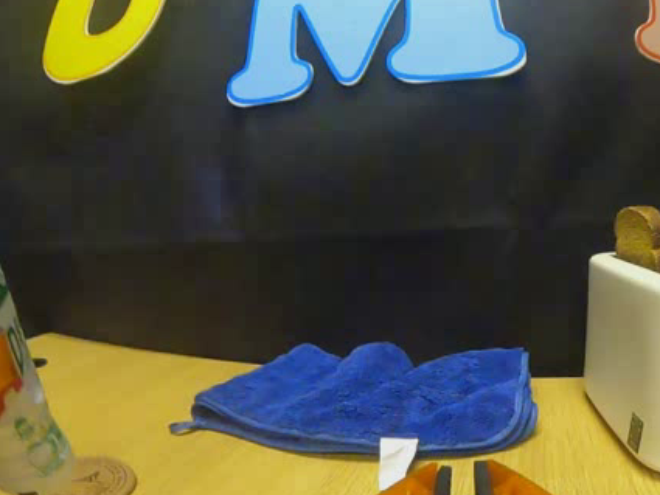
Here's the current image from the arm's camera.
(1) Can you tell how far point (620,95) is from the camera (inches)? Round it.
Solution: Close to 18 in.
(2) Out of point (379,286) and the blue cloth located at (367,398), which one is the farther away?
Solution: Point (379,286) is farther.
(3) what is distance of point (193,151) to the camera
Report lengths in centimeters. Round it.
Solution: Maybe 61 cm.
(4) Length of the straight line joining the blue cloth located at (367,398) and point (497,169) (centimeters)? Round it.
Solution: It's about 30 cm.
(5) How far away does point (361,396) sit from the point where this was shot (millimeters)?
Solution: Approximately 411 mm.
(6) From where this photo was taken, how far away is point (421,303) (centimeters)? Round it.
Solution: Roughly 55 cm from the viewpoint.
